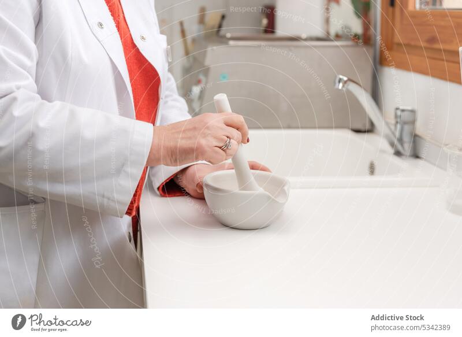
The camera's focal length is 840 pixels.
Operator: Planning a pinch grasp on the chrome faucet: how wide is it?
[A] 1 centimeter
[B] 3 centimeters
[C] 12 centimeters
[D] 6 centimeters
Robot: D
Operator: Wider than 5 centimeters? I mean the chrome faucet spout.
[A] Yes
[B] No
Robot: B
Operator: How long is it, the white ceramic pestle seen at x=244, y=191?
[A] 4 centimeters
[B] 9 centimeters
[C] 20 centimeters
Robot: C
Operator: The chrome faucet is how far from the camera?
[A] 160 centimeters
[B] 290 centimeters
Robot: A
